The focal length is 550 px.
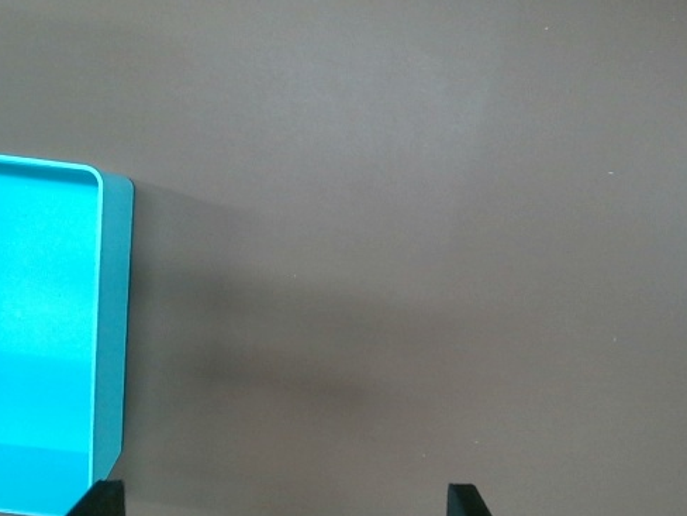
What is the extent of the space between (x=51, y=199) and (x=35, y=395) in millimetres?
210

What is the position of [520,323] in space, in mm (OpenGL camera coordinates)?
(183, -69, -570)

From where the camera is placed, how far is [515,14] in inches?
20.72

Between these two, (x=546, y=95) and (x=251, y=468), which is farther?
(x=251, y=468)

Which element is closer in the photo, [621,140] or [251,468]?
[621,140]

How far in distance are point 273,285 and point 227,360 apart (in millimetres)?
94

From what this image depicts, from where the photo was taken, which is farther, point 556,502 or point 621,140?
point 556,502

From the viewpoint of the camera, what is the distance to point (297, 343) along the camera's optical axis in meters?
0.565

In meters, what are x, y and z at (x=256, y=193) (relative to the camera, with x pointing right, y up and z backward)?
(-0.086, 0.063, -0.542)

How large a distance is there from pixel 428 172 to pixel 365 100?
0.092 meters

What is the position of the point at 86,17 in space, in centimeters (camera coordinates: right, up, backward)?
(-24.2, 22.5, -51.3)

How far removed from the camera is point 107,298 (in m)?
0.484

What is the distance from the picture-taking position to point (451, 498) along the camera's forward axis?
143 mm

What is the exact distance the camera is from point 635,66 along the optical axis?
53.7 cm

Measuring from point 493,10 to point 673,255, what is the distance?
0.304 meters

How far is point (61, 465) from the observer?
0.546m

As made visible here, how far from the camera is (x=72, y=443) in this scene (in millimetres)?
569

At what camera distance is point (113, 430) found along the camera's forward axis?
529 mm

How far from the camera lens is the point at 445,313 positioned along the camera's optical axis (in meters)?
0.566

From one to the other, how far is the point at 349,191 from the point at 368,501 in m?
0.341

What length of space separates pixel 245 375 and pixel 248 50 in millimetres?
324
